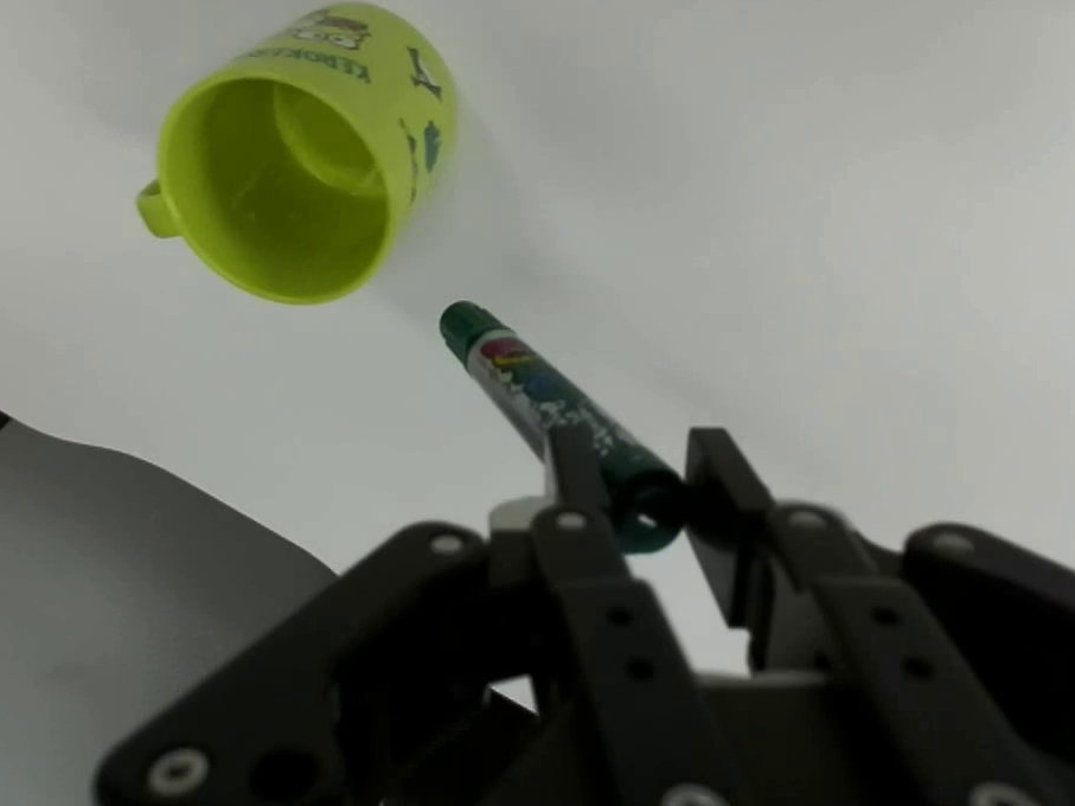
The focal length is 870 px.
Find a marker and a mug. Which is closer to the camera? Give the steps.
Marker: at (537, 398), depth: about 20.2 cm
Mug: at (311, 134), depth: about 36.4 cm
Depths: 20.2 < 36.4
Closer to the camera: marker
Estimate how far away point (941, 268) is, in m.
0.358
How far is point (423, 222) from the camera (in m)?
0.394
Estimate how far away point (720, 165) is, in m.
0.351
